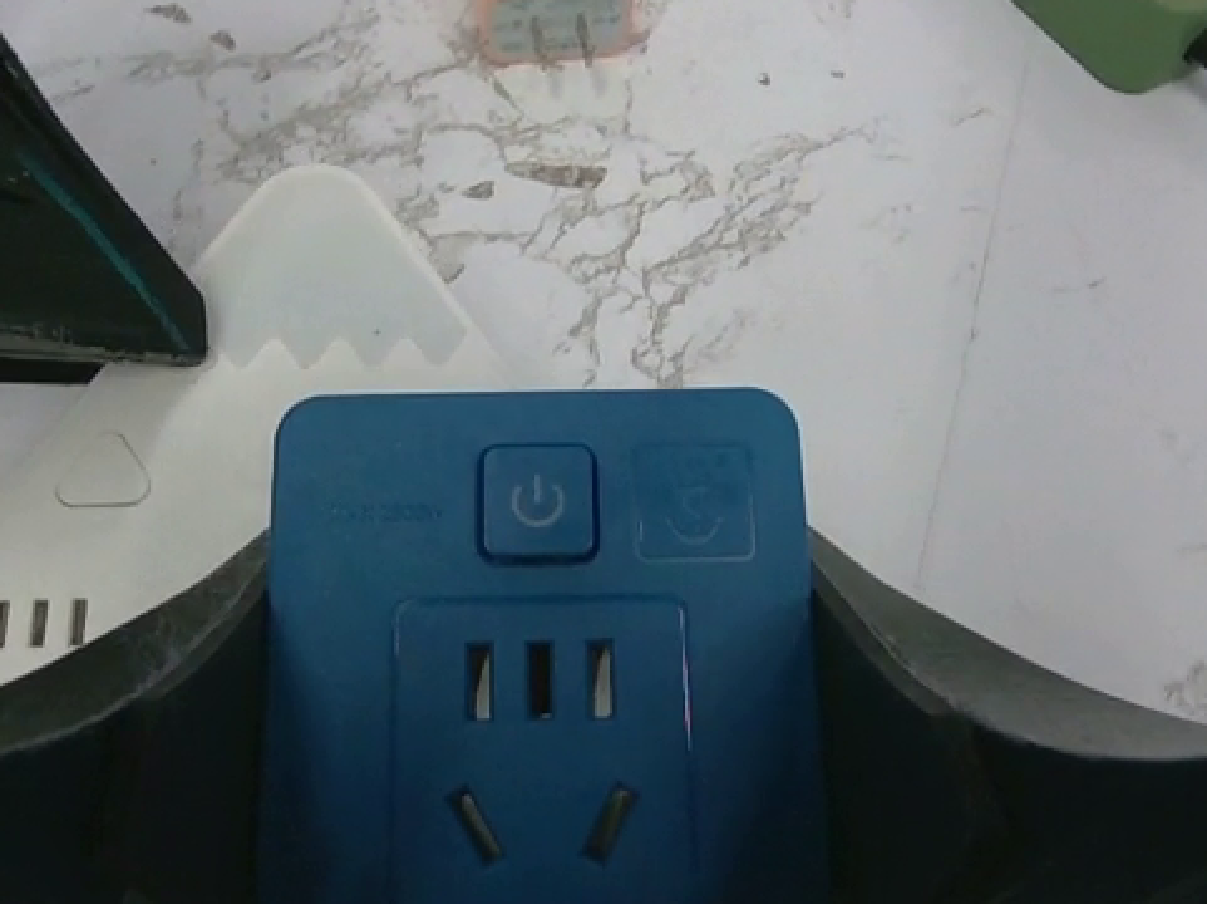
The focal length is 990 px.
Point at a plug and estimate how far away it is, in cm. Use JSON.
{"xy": [543, 754], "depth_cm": 10.2}
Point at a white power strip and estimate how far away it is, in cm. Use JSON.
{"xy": [146, 488], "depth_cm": 16.6}
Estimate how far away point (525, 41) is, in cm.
27.5
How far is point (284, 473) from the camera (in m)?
0.11
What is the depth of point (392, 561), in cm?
10.8
